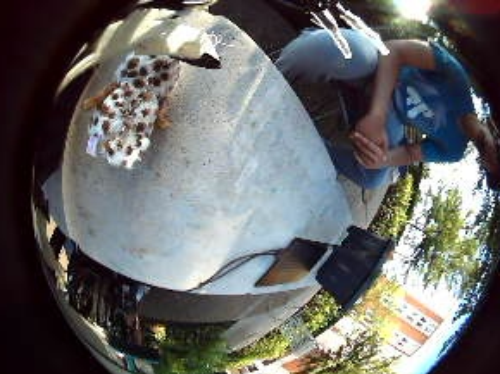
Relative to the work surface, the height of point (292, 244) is 1.8 centimeters.
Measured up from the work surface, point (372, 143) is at 10.8 centimeters.
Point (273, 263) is 0.0 centimeters above the work surface.
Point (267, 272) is 0.0 centimeters above the work surface.
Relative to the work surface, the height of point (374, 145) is 11.5 centimeters.
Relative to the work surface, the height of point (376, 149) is 12.3 centimeters.
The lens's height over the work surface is 23.0 centimeters.
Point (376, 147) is 12.2 centimeters above the work surface.
